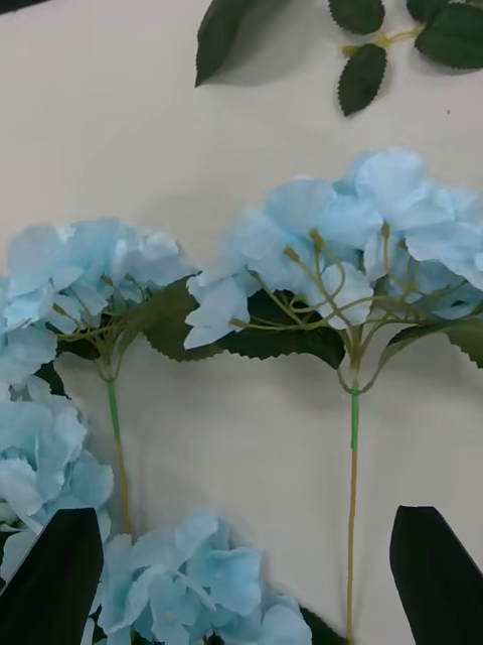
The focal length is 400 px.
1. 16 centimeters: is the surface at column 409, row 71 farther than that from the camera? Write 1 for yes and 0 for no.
1
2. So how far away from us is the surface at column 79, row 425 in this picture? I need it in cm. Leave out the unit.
29.7
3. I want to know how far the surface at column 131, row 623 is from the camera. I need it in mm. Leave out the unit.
210
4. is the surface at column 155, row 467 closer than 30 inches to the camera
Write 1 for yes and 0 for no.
1
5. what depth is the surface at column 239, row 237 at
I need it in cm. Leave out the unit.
18.4
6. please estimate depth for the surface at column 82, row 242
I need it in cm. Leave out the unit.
23.9
